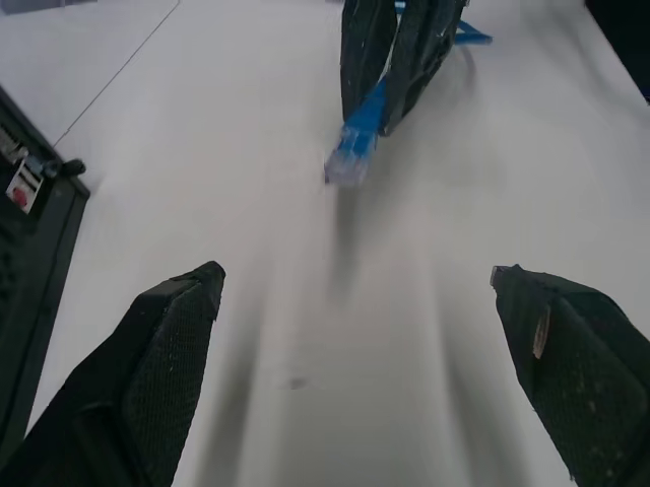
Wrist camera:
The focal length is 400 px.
1. How far from the camera would you say the spot at (414, 189) is? [centimetres]
19.6 centimetres.
2. the depth at the spot at (285, 136)? [centimetres]
24.2 centimetres.
3. Which is the more faraway one, the spot at (372, 435) or the spot at (151, 14)?
The spot at (151, 14).
4. How far do you reckon the spot at (414, 189) is from the spot at (372, 435)? [centimetres]
11.5 centimetres.
5. Checking: how far is the spot at (315, 211) from the spot at (152, 422)? [centimetres]
14.4 centimetres.
6. How far into the scene is the spot at (315, 211), counting from the camera? [centimetres]
19.9 centimetres.
7. Could you estimate how far the spot at (152, 422) is from the camera? [centimetres]
6.4 centimetres.
